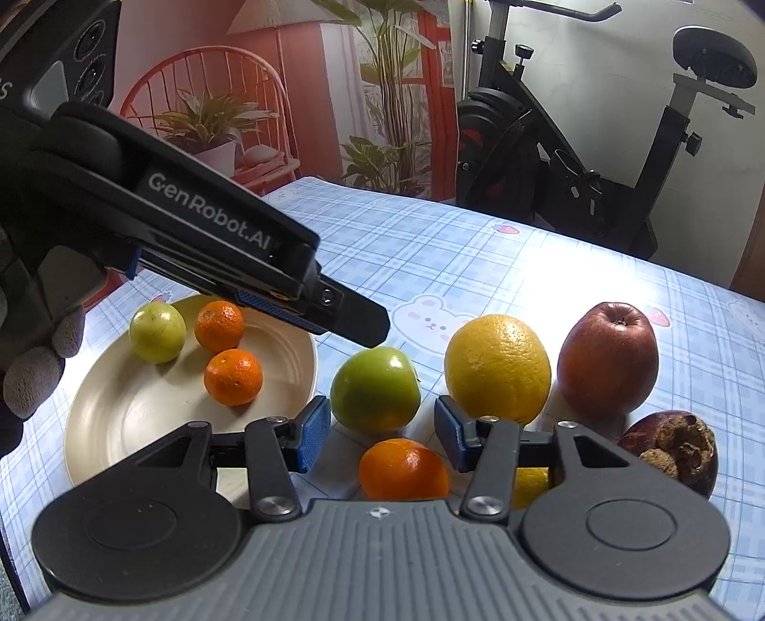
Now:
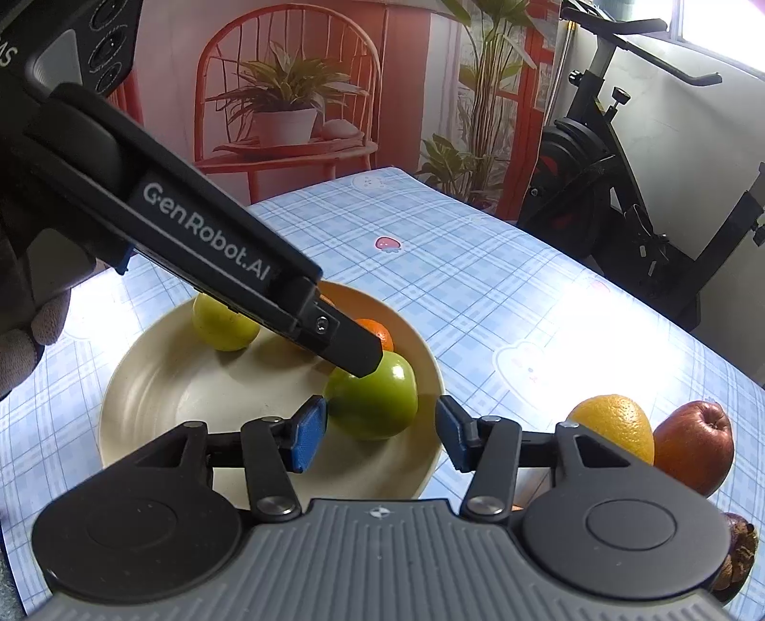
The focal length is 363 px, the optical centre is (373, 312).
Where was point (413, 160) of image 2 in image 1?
[336, 166]
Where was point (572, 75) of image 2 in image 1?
[474, 45]
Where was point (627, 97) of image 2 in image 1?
[529, 51]
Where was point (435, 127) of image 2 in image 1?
[350, 129]
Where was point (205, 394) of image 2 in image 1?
[150, 406]
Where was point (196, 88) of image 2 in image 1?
hidden
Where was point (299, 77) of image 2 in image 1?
[211, 116]
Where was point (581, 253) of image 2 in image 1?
[525, 214]
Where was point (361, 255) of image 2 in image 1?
hidden
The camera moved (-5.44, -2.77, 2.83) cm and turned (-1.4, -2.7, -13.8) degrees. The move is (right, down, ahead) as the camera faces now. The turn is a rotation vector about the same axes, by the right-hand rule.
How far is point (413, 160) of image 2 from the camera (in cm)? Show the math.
Match in image 1: (336, 166)
Lens distortion: too large to triangulate
Estimated depth ≈ 80.3 cm
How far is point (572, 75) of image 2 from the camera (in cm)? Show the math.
Match in image 1: (474, 45)
Lens distortion: too large to triangulate
Estimated depth ≈ 75.2 cm
